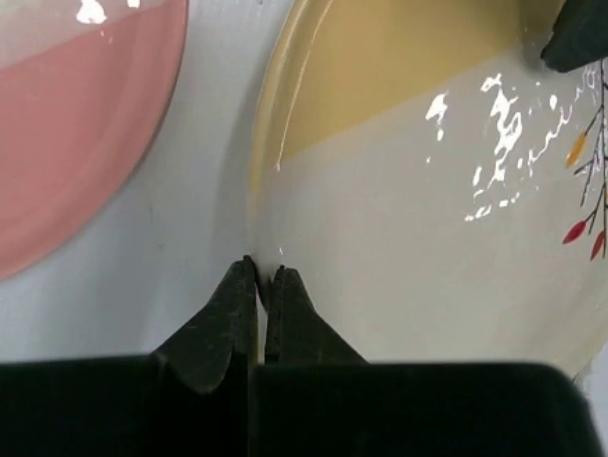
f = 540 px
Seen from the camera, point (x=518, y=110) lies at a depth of 0.19 m.
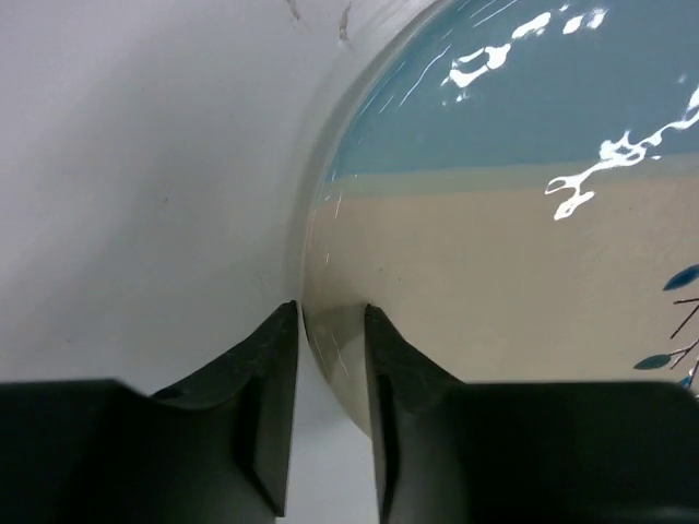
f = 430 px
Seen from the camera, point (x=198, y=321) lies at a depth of 0.15 m.
